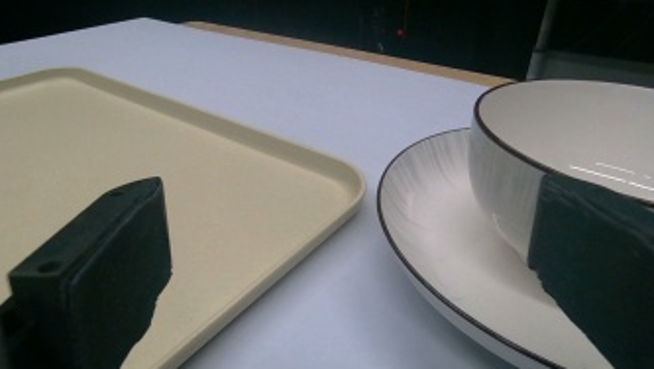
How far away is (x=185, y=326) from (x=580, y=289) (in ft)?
0.460

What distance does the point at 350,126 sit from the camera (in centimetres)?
33.3

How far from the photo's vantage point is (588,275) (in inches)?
3.19

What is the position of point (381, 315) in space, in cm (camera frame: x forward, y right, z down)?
(18.2, 2.3, 5.5)

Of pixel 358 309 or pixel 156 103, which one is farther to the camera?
pixel 156 103

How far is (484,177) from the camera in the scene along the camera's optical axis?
0.548 ft

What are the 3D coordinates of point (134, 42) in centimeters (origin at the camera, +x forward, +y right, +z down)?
(54.7, -25.6, -18.9)

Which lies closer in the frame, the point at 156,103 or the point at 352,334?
the point at 352,334

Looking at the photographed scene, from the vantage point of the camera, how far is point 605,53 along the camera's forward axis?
1.438 m

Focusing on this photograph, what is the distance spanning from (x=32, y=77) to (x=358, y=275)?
0.395 m

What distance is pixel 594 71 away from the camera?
1442mm

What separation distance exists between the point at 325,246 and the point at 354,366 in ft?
0.221

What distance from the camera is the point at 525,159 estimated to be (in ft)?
0.468

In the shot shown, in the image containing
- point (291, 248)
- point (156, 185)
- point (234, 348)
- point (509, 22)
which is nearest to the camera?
point (156, 185)

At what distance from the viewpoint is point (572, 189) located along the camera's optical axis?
87mm

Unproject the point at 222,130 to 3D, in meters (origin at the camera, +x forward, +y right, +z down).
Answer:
(0.309, -0.077, -0.040)

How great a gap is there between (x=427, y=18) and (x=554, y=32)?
497 mm

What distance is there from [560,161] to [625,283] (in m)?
0.159

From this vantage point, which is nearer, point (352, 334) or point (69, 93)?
point (352, 334)

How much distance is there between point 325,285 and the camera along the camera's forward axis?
0.194m

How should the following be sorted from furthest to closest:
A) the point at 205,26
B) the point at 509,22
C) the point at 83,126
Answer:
the point at 509,22 → the point at 205,26 → the point at 83,126

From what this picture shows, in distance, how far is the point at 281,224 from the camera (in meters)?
0.226

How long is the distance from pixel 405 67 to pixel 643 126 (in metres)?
0.321
